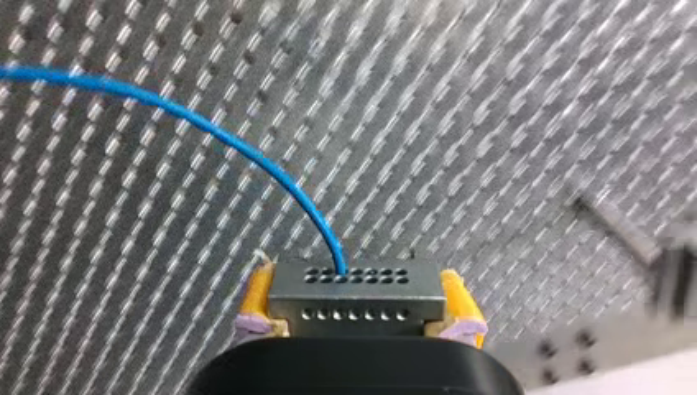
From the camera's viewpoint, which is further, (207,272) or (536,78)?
(207,272)

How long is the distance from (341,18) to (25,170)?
0.630ft

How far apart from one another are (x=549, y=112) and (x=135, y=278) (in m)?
0.27

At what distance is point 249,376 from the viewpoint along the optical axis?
7.6 cm

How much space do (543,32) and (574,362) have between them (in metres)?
0.26

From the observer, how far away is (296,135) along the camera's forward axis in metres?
0.28

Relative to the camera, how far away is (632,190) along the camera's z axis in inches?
12.42

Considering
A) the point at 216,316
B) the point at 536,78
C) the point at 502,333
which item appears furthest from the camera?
the point at 502,333

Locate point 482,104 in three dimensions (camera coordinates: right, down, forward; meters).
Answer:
(0.075, -0.060, 0.280)

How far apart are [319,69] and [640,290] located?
27.9 centimetres

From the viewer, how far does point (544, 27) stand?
26.2cm

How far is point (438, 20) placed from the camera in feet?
0.84

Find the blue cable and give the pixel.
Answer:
[204, 124]

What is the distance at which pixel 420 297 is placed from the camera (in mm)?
114

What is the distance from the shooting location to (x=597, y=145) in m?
0.30

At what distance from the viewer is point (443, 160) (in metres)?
0.29

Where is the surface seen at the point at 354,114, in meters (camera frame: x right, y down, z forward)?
(0.002, -0.054, 0.276)

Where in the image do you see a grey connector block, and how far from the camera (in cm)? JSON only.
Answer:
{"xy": [354, 303], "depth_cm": 11.4}

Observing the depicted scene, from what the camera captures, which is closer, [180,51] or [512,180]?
[180,51]
